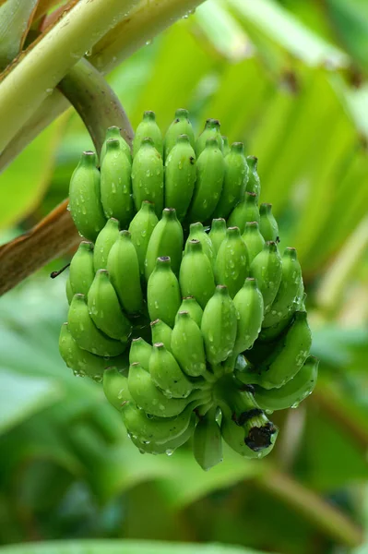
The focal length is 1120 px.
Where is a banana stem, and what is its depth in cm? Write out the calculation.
Location: (95, 102)
Endpoints: (72, 67), (130, 145)
Span in pixels = √((130 - 72)² + (145 - 67)²) = 97 px
True span ≈ 11.4 cm
Depth = focal length · true span / span in pixels = 1120 · 11.4 / 97 = 131.6 cm
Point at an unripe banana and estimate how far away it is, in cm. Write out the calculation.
Location: (87, 198)
Endpoints: (84, 152), (89, 239)
Span in pixels = √((89 - 84)² + (239 - 152)²) = 87 px
True span ≈ 9.9 cm
Depth = focal length · true span / span in pixels = 1120 · 9.9 / 87 = 127.4 cm
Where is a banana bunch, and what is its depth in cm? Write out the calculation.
Location: (184, 292)
Endpoints: (145, 114), (219, 461)
Span in pixels = √((219 - 145)² + (461 - 114)²) = 355 px
True span ≈ 39.4 cm
Depth = focal length · true span / span in pixels = 1120 · 39.4 / 355 = 124.3 cm
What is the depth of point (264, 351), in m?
1.296
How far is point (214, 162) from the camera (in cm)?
127.1
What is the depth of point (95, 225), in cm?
128.9
